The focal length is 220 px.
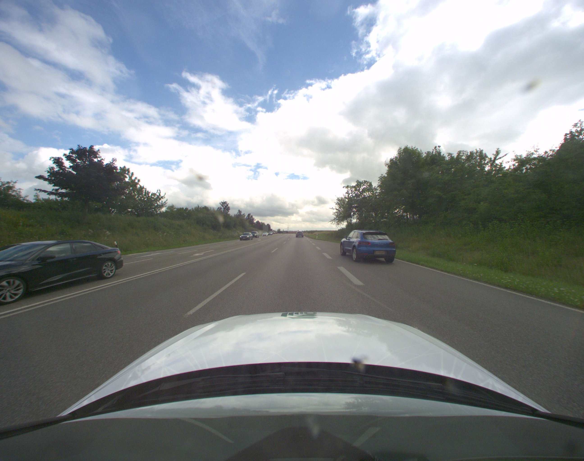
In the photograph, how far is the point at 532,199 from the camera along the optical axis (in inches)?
473

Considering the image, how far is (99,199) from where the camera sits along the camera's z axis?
21.5 m

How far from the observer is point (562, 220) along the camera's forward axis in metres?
11.4

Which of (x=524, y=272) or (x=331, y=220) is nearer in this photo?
(x=524, y=272)

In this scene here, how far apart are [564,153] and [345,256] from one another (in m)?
13.3

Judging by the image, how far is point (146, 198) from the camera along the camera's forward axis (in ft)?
125

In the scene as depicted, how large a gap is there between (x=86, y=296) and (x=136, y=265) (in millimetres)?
5837

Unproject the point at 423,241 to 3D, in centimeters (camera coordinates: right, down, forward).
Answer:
(1003, 97, 1718)

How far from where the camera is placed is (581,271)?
7.02m

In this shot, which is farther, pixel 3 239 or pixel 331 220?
pixel 331 220

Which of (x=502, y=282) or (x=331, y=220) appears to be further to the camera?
(x=331, y=220)

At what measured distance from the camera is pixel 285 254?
14.3 meters

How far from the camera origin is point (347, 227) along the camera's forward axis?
3976cm

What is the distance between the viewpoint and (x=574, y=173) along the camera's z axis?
11.1 metres

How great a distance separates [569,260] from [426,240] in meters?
10.1

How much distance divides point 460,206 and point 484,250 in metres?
7.29

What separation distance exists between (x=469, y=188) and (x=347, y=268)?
15823mm

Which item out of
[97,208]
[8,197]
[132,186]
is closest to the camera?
[8,197]

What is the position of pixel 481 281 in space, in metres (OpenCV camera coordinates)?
(5.82, 1.60, 6.85)

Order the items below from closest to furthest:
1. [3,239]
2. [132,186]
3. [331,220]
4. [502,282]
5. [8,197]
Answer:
[502,282], [3,239], [8,197], [132,186], [331,220]

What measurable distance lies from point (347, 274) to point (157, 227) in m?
30.9

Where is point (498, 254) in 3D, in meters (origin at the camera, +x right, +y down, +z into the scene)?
(9.12, 1.10, 9.84)

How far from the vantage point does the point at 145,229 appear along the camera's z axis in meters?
28.1
